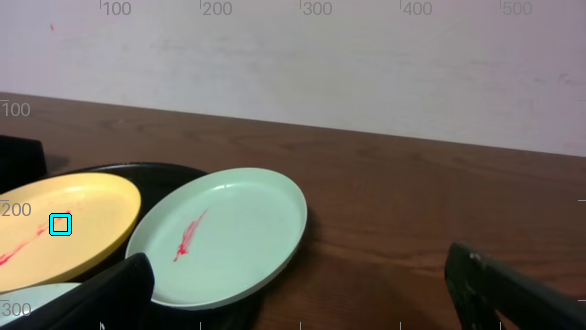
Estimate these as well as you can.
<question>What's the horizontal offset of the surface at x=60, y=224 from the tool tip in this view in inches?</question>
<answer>left by 10.6 inches</answer>
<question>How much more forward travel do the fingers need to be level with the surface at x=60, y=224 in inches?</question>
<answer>8.2 inches</answer>
